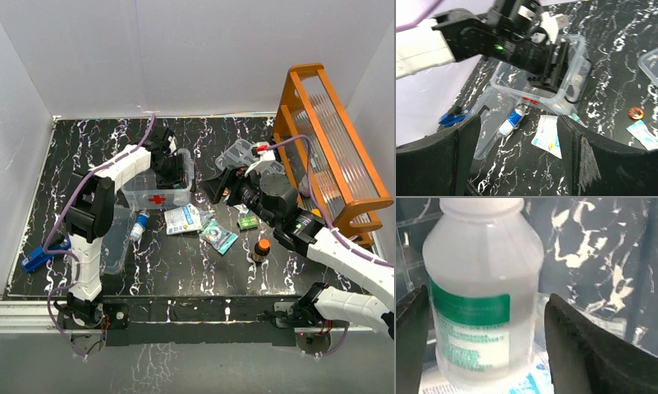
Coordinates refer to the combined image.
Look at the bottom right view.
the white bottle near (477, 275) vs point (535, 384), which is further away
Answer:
My answer is point (535, 384).
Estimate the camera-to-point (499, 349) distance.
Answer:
0.15 m.
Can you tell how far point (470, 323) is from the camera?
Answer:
I'd say 0.14 m.
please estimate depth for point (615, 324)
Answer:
Looks like 0.27 m.
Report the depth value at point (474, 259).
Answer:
The depth is 0.13 m.
